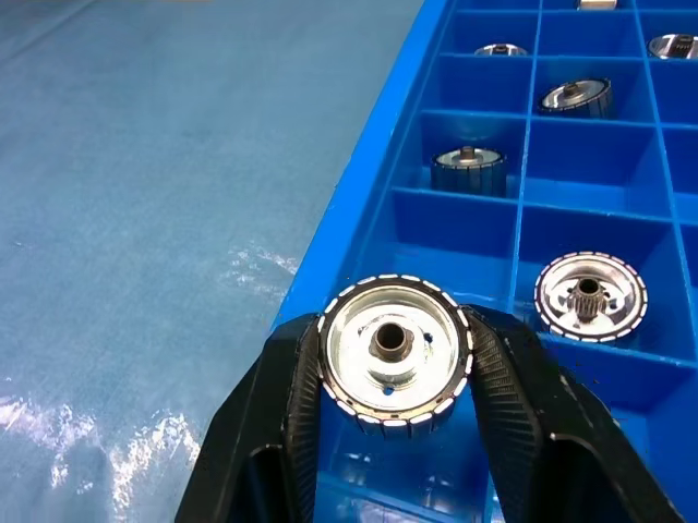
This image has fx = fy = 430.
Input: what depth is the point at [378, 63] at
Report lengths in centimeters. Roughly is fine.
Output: 33 cm
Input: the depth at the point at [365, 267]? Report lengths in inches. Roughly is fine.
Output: 6 in
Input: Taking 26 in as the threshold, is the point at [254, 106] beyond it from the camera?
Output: No
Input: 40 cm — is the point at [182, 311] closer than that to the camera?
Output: Yes
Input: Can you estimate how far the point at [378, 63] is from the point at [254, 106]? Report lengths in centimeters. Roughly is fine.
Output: 10 cm
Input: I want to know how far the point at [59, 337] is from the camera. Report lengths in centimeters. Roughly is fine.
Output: 22 cm
